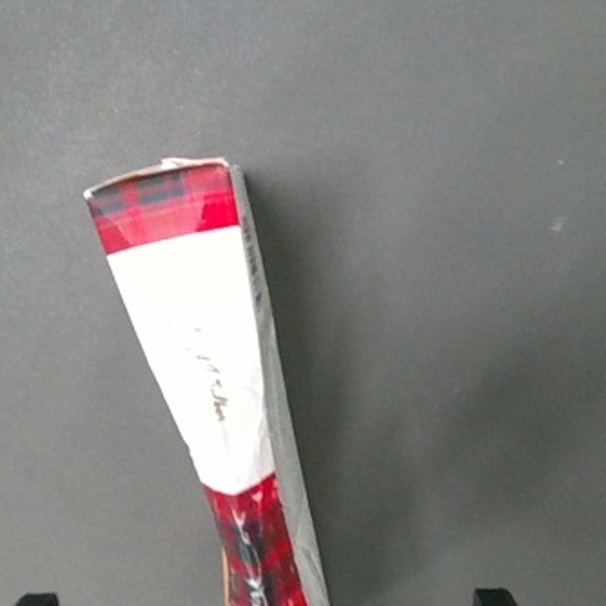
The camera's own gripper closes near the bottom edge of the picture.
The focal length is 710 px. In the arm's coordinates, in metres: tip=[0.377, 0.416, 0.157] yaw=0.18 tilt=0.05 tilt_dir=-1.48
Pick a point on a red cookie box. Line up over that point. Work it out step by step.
Red cookie box: pixel (227, 470)
Spot straight below the gripper: (272, 519)
Error right in the picture: about -0.012 m
Error up in the picture: about 0.016 m
Picture right, in the arm's axes = (cos(yaw), sin(yaw)) = (cos(0.18), sin(0.18)) = (0.984, 0.179)
Picture up, in the arm's axes = (-sin(yaw), cos(yaw)) = (-0.179, 0.984)
Move = error right * picture right + error up * picture up = -0.012 * (0.984, 0.179) + 0.016 * (-0.179, 0.984) = (-0.015, 0.014) m
Target = tip + move = (0.377, 0.416) + (-0.015, 0.014) = (0.362, 0.430) m
Length of the move = sqrt((-0.015)^2 + 0.014^2) = 0.021 m
Lined up already (within 0.02 m)? 0.021 >= 0.02, so no
